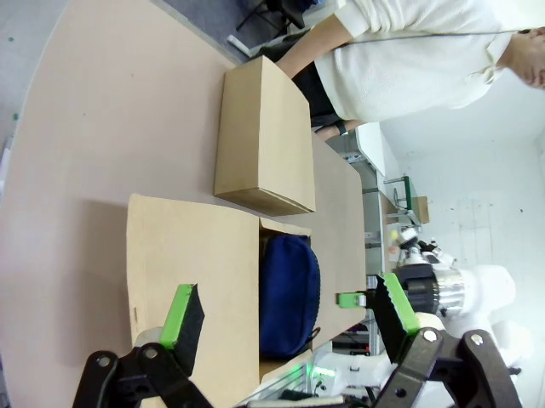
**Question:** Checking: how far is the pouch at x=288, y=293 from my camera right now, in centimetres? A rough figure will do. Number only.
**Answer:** 50

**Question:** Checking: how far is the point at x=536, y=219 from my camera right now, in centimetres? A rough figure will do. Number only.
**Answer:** 247

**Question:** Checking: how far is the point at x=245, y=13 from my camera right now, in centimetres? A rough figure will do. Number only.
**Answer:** 201

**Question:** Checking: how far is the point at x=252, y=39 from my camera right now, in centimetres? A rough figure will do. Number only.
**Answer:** 206

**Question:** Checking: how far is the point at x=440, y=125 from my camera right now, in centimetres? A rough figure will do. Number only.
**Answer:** 279

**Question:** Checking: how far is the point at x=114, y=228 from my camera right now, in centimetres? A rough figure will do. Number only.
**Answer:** 33

